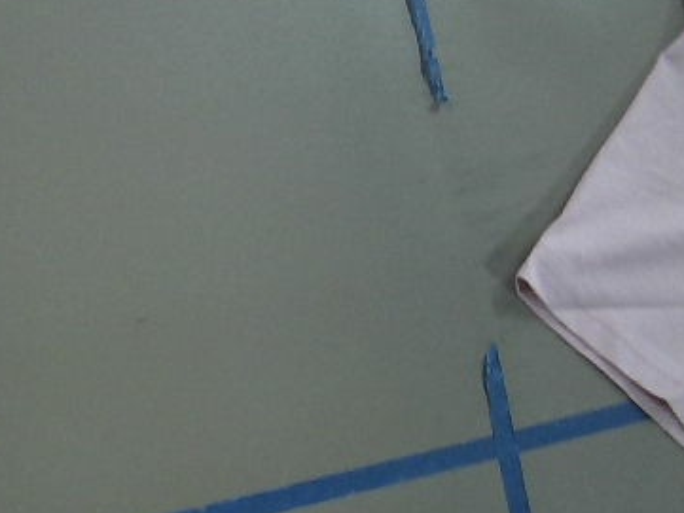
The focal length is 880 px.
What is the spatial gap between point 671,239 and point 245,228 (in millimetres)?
200

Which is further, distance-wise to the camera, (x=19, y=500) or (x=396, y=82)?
(x=396, y=82)

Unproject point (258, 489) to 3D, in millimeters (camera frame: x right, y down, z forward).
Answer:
(-33, 92, 342)

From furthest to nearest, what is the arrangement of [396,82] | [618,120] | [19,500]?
[618,120] > [396,82] > [19,500]

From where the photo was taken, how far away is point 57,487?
0.316 meters

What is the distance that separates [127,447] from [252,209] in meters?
0.108

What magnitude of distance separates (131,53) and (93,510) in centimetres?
18.1

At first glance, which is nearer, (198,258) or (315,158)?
(198,258)

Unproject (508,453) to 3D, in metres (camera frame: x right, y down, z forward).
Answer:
(0.071, 0.084, 0.380)

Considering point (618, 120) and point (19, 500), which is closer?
point (19, 500)

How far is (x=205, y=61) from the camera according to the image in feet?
1.197

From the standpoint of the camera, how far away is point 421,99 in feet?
1.296

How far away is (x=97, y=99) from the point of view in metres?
0.347

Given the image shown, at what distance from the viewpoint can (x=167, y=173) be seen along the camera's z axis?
13.83 inches

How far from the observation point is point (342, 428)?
0.357 m

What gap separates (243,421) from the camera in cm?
34.4

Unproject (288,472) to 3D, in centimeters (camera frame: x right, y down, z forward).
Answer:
(-2.1, 8.6, 34.7)

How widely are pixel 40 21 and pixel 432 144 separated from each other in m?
0.170

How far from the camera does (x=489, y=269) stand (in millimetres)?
392

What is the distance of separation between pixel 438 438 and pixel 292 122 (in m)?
0.146

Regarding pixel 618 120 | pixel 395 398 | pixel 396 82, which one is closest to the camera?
pixel 395 398

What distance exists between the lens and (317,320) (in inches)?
14.23

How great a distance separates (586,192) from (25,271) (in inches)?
9.68
